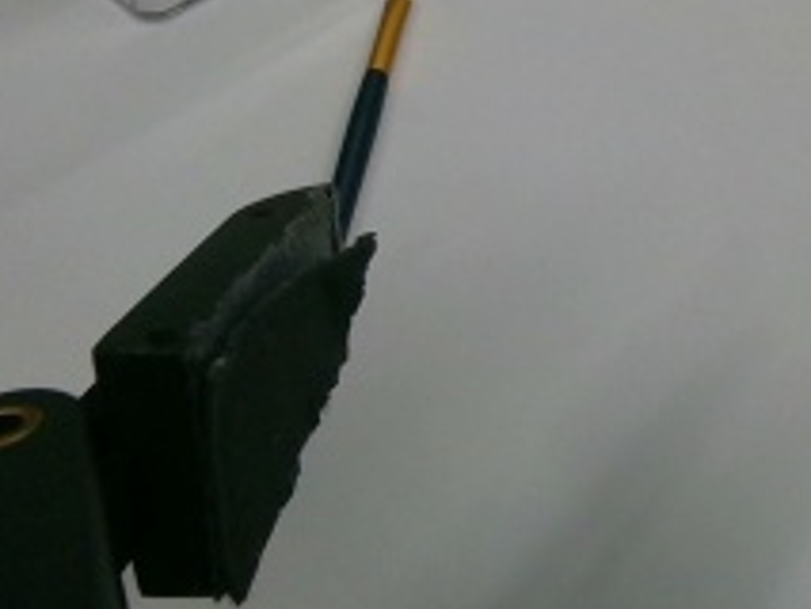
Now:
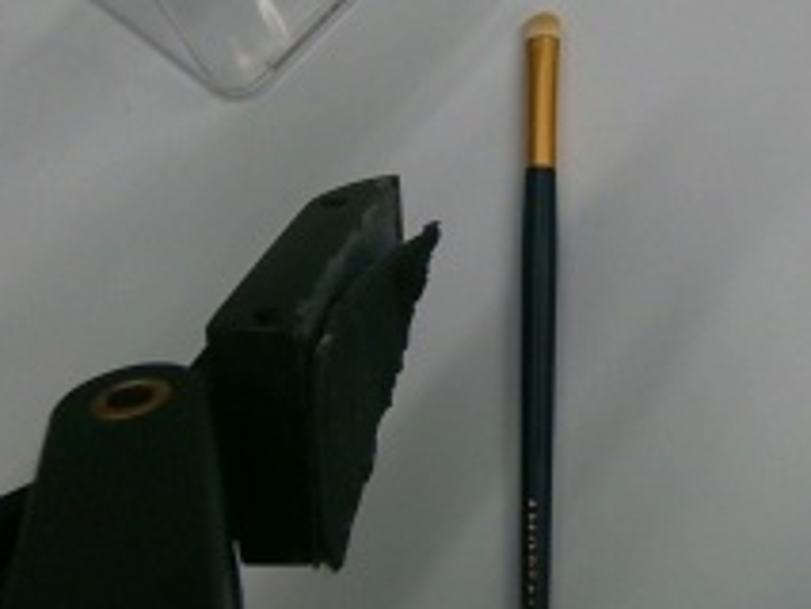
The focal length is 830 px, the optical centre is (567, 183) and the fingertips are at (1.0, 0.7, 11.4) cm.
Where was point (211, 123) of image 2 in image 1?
[125, 38]
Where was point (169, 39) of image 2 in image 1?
out of view
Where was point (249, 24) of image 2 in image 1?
out of view
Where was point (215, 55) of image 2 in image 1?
out of view
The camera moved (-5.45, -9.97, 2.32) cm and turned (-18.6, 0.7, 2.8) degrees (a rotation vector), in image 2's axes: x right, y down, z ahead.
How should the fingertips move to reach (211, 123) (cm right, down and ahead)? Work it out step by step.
Same point in image 1: (125, 38)
Lens distortion: small
Corrected for the turn = (125, 38) rotated by (18.6, -0.7, -2.8) degrees = (45, -244)
Parallax in y = -244 - 123 = -367 px
Pixels from centre = -244 - 183 = -427 px
Depth = (focal length × move down - pixels from centre × move ahead) / parallax = (830 × (-9.97) - (-427) × 2.32) / (-367) = (-8275.1 - (-990.64)) / (-367) = -7284.46 / (-367) = 19.8 cm
Right of the camera = (x - centre x) × depth / focal length = (211 - 567) × 19.8 / 830 = -8.5 cm
Down from the camera = (y - centre y) × depth / focal length = (123 - 183) × 19.8 / 830 = -1.4 cm
From the fingertips = (right, down, depth) - fingertips = (-8.5, -1.4, 19.8) - (1.0, 0.7, 11.4) = (-9.5, -2.1, 8.4) cm
Would closing now pinch that exact spot? no
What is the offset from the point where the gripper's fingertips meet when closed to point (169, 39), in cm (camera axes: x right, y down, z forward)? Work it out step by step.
Same point in image 1: out of view, so can't triangulate
Estimated depth ≈ 19.3 cm
Right of the camera = (x - centre x) × depth / focal length = (169 - 567) × 19.3 / 830 = -9.3 cm
Down from the camera = (y - centre y) × depth / focal length = (39 - 183) × 19.3 / 830 = -3.3 cm
From the fingertips = (right, down, depth) - fingertips = (-9.3, -3.3, 19.3) - (1.0, 0.7, 11.4) = (-10.3, -4.0, 7.9) cm
Would closing now pinch that exact spot? no
